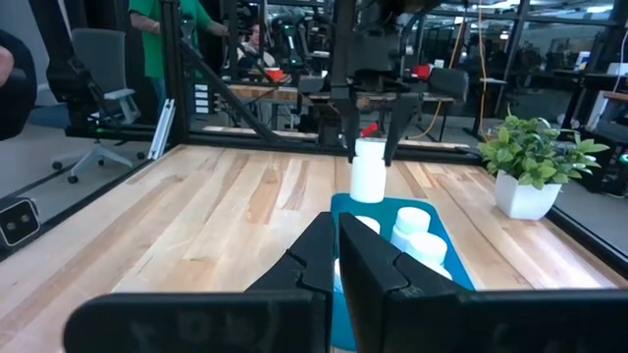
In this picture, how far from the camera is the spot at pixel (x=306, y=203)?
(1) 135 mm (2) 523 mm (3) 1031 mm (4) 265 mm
2
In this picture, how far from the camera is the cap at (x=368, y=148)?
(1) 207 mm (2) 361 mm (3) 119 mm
2
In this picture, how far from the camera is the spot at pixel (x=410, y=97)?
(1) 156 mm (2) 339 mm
2
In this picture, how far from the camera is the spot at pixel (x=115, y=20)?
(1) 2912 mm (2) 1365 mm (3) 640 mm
1
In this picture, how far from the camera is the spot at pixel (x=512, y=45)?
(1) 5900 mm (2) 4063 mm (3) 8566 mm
2
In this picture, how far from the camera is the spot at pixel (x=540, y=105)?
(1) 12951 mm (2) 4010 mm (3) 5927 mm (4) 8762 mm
2
